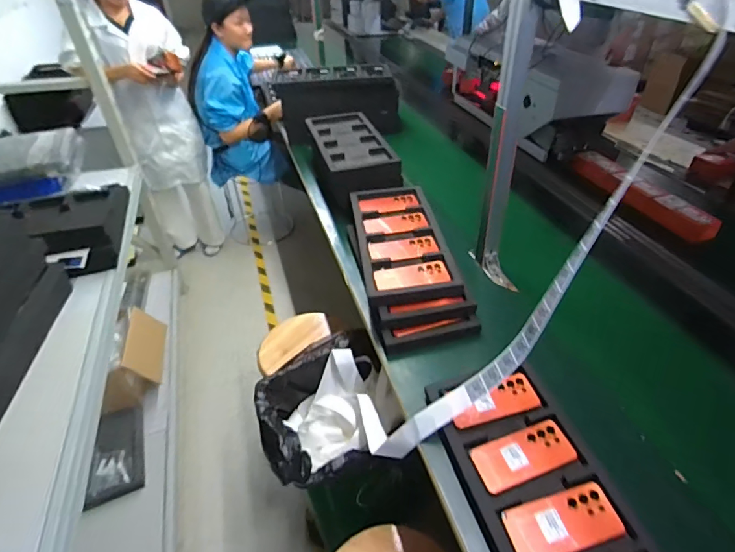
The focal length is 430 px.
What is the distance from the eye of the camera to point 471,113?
213.1 centimetres

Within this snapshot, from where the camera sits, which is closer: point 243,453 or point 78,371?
point 78,371

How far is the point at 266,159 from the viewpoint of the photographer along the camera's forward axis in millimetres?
2277

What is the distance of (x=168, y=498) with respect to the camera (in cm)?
131.1

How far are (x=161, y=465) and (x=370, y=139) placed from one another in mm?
1225

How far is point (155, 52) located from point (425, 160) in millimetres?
1272

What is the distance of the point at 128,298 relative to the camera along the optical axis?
6.393 ft

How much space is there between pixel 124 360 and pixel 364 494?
0.965 metres

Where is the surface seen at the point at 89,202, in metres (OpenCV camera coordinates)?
(-0.799, -0.214, 1.343)

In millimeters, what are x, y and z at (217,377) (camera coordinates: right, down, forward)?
(-598, 409, 1834)

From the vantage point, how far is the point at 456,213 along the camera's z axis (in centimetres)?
138.7

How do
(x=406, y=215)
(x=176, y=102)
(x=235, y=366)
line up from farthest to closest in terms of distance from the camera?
(x=176, y=102)
(x=235, y=366)
(x=406, y=215)

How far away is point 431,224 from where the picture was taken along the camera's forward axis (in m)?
1.161

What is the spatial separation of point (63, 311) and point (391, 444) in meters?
0.905

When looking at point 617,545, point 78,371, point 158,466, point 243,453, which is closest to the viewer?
point 617,545

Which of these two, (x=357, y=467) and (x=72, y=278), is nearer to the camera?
(x=357, y=467)

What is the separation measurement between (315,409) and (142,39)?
1.724 meters

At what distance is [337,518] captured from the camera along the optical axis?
1066 mm

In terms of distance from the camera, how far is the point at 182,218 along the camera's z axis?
8.034ft

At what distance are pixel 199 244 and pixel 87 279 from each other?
1.303 meters

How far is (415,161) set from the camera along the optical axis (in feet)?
7.265

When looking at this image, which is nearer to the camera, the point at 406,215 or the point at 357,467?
the point at 357,467

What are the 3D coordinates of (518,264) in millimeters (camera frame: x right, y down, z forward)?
(443, -35, 1227)
